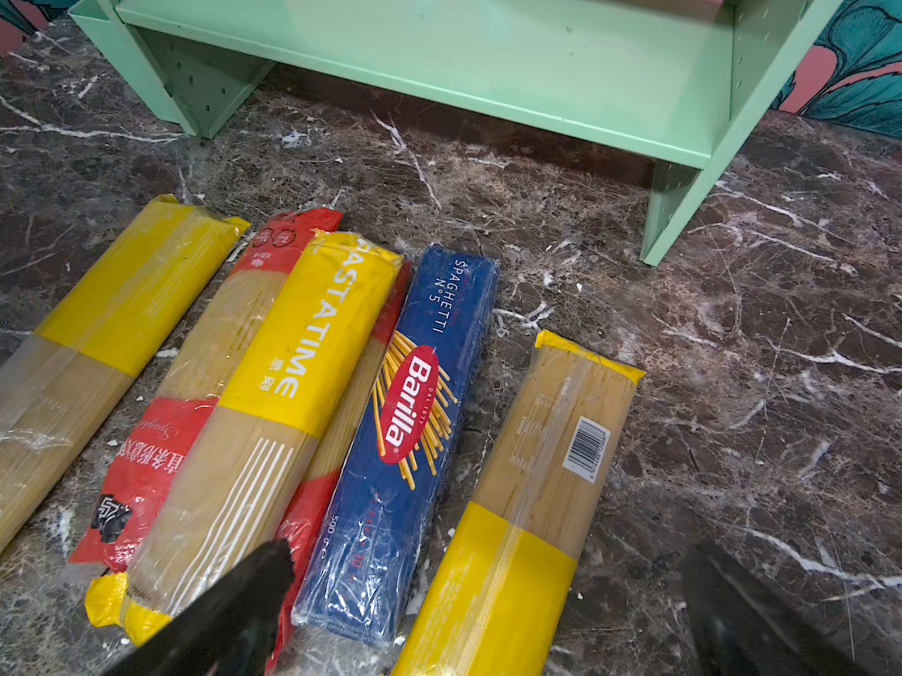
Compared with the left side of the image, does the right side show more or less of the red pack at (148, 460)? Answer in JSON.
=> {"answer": "less"}
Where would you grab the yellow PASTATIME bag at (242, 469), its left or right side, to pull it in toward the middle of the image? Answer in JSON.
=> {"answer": "right"}
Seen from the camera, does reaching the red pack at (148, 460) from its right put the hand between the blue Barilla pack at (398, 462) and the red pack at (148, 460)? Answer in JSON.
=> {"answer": "yes"}
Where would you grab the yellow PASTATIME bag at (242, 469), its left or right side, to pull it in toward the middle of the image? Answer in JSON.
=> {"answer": "right"}
